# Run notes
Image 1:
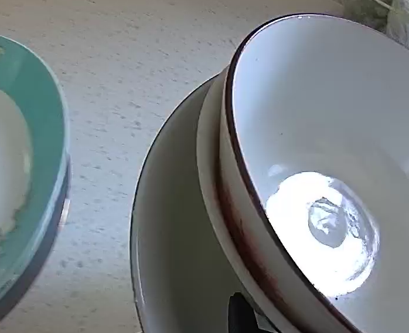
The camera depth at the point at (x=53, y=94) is 0.223 m.
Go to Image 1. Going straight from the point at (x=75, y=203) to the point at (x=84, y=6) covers 0.213 m.
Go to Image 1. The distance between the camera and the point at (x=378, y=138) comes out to 0.129 m.
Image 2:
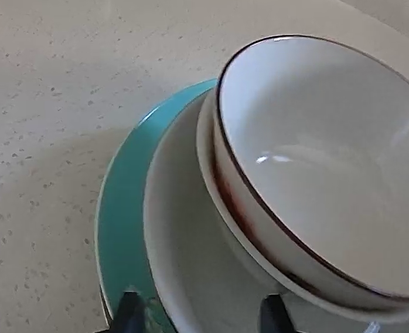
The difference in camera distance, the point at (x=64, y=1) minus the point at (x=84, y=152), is 0.078 m.
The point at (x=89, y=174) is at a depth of 0.208 m.
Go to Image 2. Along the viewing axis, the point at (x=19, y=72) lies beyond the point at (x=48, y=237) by 0.057 m.
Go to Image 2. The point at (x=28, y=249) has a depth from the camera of 0.173 m.
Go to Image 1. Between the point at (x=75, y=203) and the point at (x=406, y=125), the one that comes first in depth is the point at (x=406, y=125).
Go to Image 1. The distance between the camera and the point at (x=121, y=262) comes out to 0.216 m.
